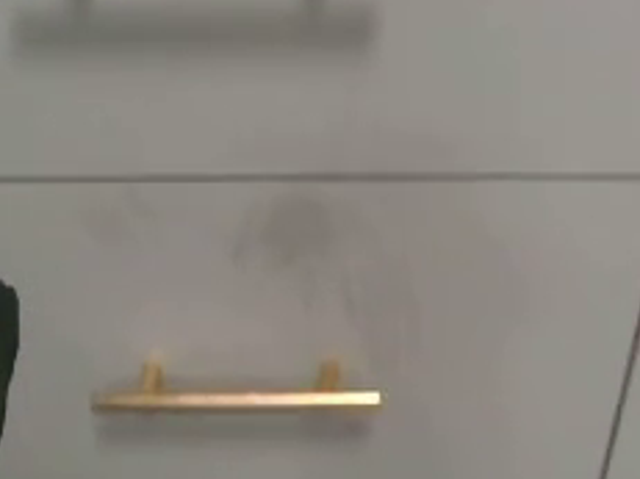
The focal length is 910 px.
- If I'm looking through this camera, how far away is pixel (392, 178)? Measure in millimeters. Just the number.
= 416
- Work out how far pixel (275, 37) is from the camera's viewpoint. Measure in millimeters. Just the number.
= 377
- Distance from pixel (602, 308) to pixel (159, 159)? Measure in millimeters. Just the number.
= 233
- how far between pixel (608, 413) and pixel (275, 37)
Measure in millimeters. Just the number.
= 284
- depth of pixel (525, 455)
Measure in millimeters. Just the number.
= 523
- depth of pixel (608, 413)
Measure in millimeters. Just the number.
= 502
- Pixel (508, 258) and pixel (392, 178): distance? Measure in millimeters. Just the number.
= 74
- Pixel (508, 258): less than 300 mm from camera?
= no
